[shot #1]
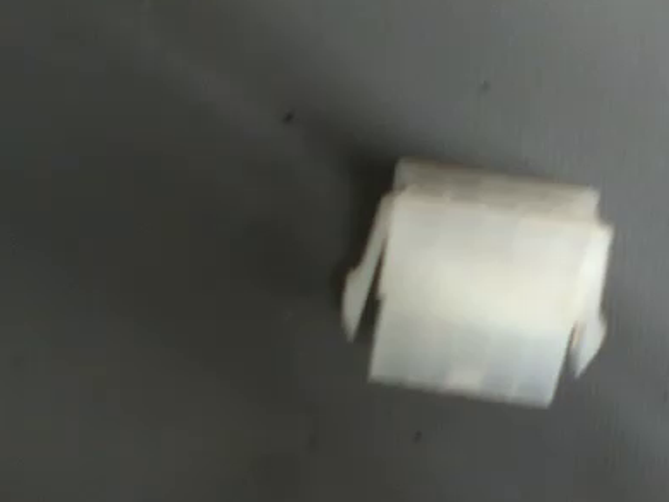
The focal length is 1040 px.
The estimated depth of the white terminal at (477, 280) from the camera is 0.117 m.
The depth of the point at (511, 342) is 0.120 m.
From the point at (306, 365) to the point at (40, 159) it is 0.042 m.
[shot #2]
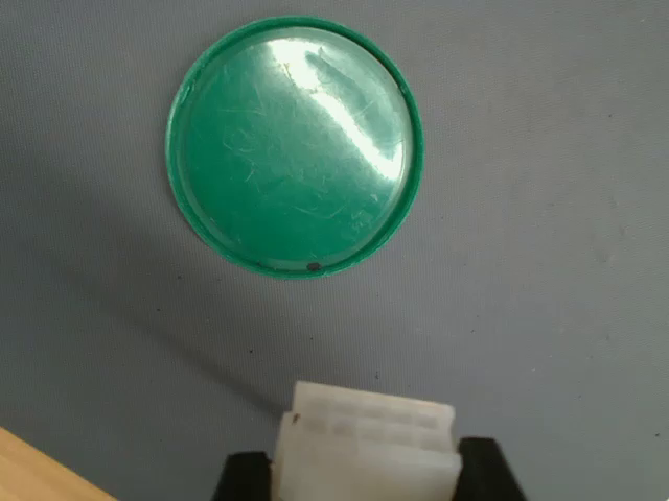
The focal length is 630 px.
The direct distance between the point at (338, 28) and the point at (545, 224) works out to 0.100 m.
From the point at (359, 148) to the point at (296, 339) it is 0.074 m.
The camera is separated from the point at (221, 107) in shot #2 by 0.215 m.
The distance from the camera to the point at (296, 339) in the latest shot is 0.235 m.
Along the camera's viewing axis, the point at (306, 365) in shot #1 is 0.137 m out.
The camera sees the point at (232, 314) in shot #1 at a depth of 0.134 m.
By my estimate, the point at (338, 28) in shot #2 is 0.210 m from the camera.
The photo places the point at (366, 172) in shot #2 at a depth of 0.221 m.
